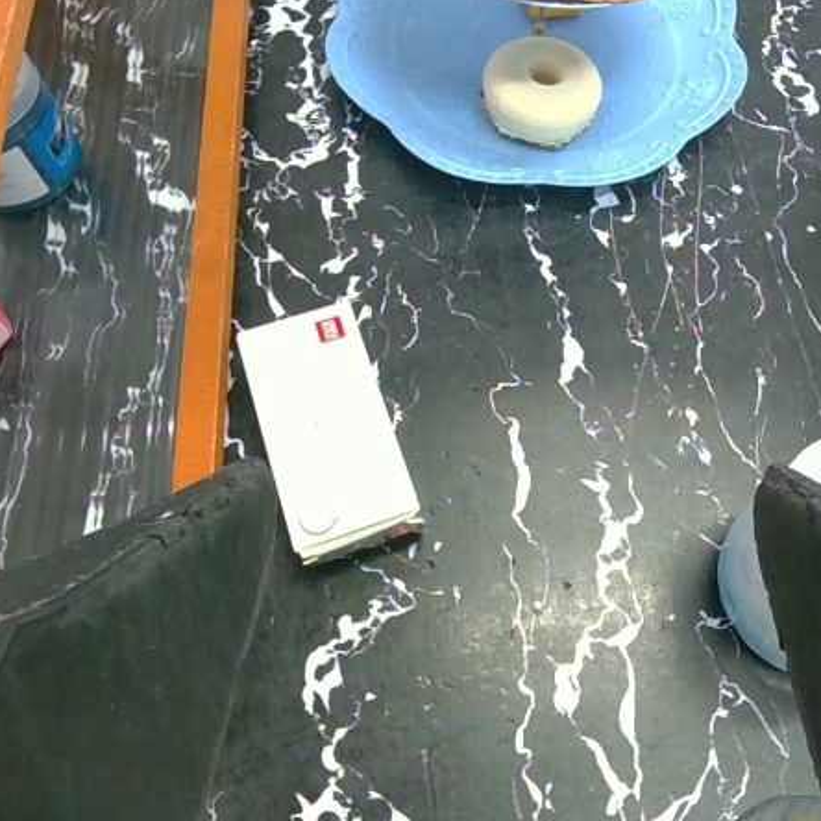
Question: Say the white donut at pixel 542,85 is blown rightward. Does it drift toward the middle or the edge of the image?
Answer: The edge.

Question: Which side edge, right or left, could the white donut at pixel 542,85 reach only after the longer sideways trip?
Answer: Left.

